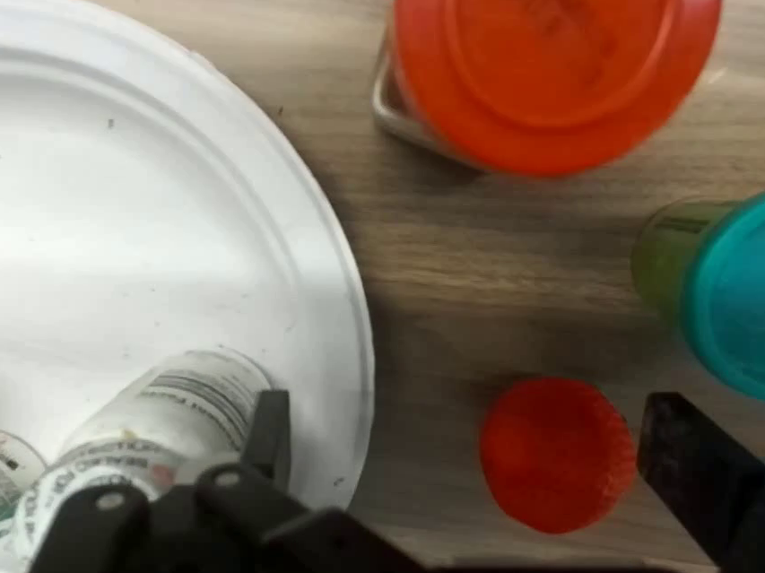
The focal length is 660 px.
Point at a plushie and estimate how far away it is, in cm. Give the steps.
Pixel: (556, 454)
Endpoints: (500, 394), (608, 512)
Span in pixels = sqrt((608 - 500)^2 + (512 - 394)^2) = 160 px
Real span: about 4.3 cm
Depth = focal length * real span / span in pixels = 660 * 4.3 / 160 = 17.7 cm
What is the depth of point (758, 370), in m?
0.157
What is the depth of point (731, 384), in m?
0.154
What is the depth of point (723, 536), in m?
0.127
